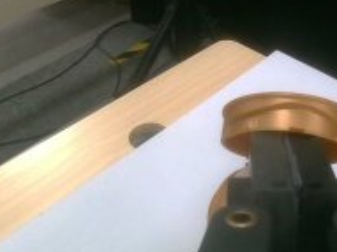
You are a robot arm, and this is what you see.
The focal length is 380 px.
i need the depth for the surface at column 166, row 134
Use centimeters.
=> 47
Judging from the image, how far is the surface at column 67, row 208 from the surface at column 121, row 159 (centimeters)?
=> 8
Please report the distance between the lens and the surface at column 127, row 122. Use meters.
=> 0.52
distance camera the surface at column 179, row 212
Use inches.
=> 15
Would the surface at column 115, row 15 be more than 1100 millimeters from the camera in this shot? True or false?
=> true
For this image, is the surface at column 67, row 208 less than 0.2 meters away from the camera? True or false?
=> false
